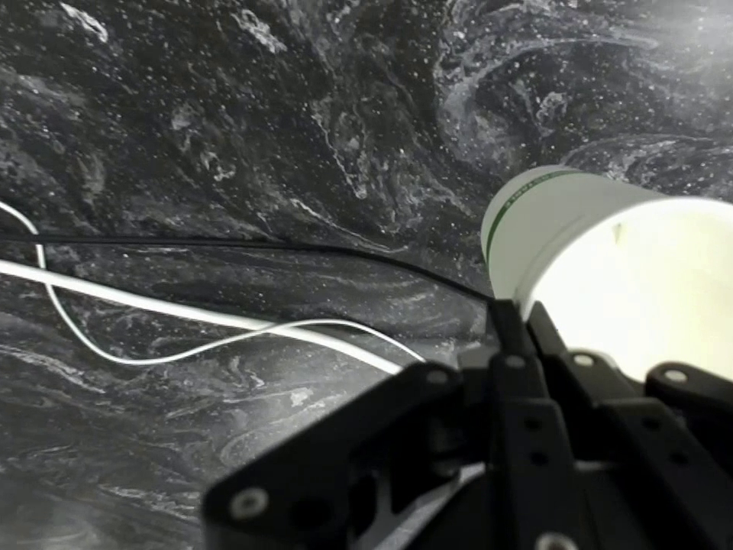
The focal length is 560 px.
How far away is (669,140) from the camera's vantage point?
1.017ft

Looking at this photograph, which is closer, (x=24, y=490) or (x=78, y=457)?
(x=78, y=457)

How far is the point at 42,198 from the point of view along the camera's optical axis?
368mm

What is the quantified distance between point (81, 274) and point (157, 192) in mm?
96

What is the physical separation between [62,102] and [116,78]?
37 mm

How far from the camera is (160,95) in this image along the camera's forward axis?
0.319 meters

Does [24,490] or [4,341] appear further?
[24,490]

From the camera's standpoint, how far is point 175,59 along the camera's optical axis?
12.06 inches

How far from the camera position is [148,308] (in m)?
0.413

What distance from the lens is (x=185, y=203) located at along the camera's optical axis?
0.360 metres

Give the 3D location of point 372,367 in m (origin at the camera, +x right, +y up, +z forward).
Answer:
(0.006, -0.072, 0.439)

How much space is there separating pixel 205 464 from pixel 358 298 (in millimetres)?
265

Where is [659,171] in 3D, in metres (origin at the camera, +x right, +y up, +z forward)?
(0.175, 0.062, 0.322)

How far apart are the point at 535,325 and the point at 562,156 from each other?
20.5cm

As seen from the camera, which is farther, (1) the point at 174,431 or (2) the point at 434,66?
(1) the point at 174,431

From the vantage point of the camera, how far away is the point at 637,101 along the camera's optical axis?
299 millimetres

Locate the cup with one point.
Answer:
(644, 276)

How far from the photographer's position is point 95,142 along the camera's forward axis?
340 millimetres
